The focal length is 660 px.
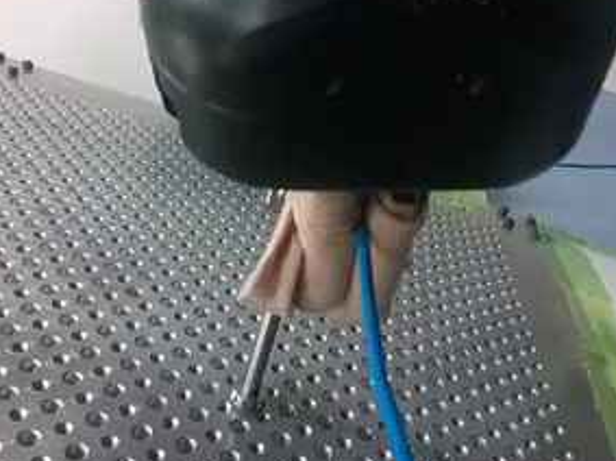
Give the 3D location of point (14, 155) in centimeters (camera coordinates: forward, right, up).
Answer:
(49.1, -21.6, 5.5)

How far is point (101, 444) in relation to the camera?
274 mm

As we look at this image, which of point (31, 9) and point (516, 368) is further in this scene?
point (31, 9)

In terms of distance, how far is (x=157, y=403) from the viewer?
308 mm

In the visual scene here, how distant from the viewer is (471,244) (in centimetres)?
57.1

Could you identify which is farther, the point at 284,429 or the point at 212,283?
the point at 212,283

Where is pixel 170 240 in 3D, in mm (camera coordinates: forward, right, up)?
(440, -91, -7)

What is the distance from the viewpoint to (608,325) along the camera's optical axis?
0.50 metres

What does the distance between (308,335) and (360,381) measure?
0.138ft

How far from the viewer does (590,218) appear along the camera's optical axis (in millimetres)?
740

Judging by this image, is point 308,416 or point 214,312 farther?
point 214,312

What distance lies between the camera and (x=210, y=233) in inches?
18.35

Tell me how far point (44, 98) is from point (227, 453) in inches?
17.13

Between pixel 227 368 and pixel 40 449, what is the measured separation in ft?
0.33

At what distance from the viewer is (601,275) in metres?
0.60

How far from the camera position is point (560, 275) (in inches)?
22.23

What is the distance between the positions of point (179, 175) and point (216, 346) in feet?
0.73

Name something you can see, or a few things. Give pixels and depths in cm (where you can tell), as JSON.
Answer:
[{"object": "black housing", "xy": [384, 68]}, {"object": "cable", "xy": [379, 383]}, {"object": "thin metal post", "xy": [257, 366], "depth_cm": 30.8}]
